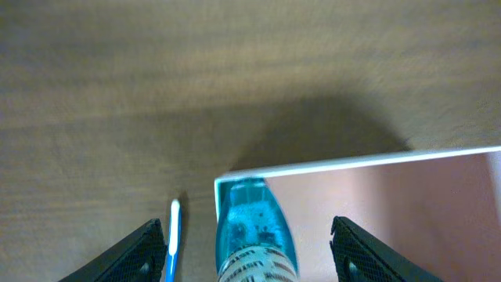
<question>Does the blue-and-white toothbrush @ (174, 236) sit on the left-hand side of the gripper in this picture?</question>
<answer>yes</answer>
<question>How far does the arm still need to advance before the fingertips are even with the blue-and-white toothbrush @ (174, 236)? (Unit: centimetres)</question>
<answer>10.5 cm</answer>
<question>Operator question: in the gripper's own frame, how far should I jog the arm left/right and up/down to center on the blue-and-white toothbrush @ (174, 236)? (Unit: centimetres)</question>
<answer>7.3 cm left, 11.3 cm down</answer>
